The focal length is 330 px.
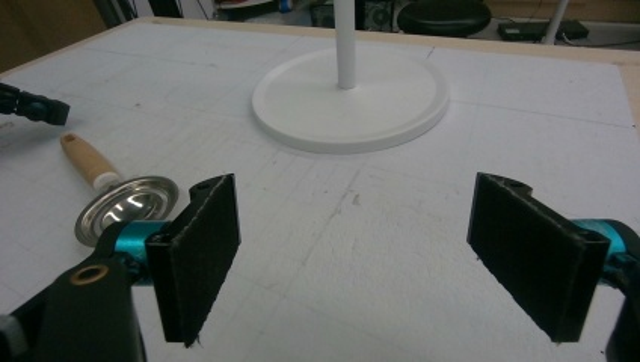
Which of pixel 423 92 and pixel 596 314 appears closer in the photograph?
pixel 596 314

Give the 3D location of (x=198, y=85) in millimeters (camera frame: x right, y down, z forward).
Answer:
(-154, -121, 416)

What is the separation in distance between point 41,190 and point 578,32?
94.92 inches

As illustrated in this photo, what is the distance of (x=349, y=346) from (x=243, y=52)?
0.439 m

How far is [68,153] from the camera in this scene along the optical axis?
307 millimetres

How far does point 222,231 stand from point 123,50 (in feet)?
1.954

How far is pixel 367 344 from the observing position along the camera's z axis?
6.62 inches

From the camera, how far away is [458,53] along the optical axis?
40.8 centimetres

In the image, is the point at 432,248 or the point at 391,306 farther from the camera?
the point at 432,248

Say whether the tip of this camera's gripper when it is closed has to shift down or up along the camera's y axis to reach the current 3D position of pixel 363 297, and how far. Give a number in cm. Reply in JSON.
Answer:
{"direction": "down", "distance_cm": 6.0}

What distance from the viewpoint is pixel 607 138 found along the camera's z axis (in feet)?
0.871

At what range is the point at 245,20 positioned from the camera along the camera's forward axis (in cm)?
269.3

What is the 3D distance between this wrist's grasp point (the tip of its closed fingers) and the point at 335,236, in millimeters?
112

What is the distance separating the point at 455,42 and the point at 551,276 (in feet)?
1.431

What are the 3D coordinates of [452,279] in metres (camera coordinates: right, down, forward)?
(0.077, 0.058, 0.190)

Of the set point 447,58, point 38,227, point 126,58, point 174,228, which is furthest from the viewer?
point 126,58

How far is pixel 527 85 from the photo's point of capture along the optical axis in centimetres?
33.6

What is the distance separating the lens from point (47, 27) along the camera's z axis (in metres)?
1.641

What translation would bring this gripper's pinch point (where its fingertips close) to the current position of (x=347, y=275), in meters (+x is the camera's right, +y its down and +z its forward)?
(0.008, 0.051, 0.086)

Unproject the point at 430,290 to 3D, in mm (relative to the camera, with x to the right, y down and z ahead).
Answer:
(63, 63, 186)

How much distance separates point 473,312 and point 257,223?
0.146 metres

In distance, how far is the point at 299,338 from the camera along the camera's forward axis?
17.4 cm

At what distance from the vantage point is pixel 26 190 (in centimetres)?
29.2

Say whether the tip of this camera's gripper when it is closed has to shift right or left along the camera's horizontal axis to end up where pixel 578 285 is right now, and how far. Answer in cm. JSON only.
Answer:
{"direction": "right", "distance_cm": 4.3}

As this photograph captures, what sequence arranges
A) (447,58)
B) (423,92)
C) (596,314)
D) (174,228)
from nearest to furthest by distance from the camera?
(174,228)
(596,314)
(423,92)
(447,58)

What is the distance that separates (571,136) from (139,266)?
323mm
